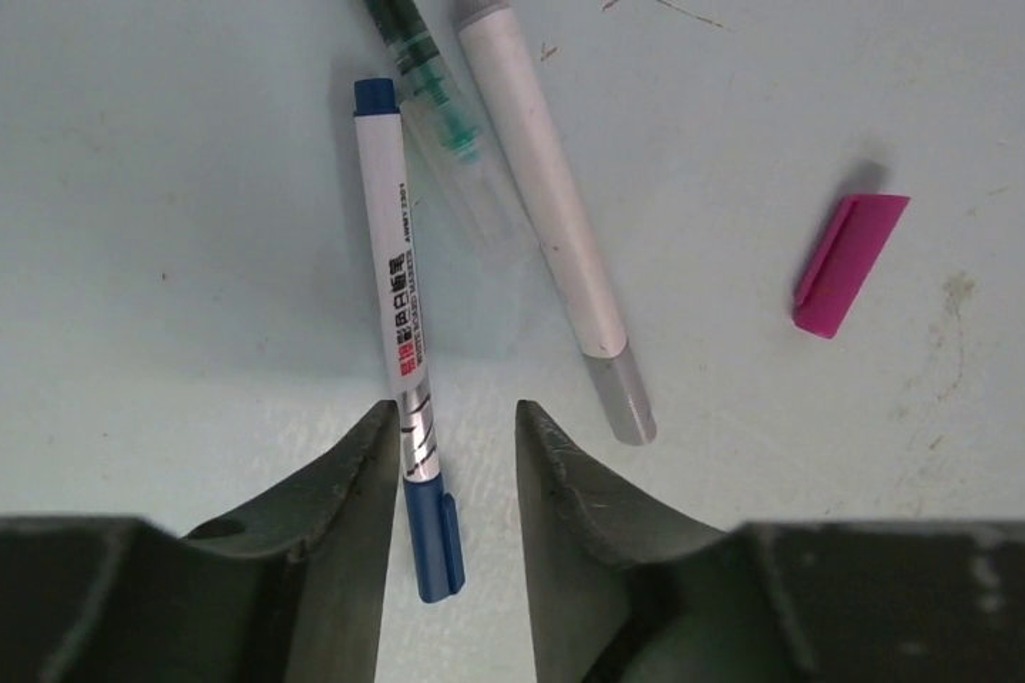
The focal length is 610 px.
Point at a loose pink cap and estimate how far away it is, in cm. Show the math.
Location: (850, 265)
Opposite edges: (804, 328), (877, 193)
Size in the image = √((877 − 804)² + (328 − 193)²) = 153 px
Real size ≈ 4.0 cm
Depth = focal length × real size ÷ size in the image = 610 × 4.0 ÷ 153 = 15.9 cm
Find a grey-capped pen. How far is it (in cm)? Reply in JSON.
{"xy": [548, 214], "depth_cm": 14.9}
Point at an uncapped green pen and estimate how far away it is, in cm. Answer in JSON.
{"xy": [427, 86], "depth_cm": 13.7}
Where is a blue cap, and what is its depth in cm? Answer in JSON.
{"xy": [434, 541], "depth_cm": 17.0}
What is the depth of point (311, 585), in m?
0.066
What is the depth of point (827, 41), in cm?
15.3
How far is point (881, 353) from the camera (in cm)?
18.6
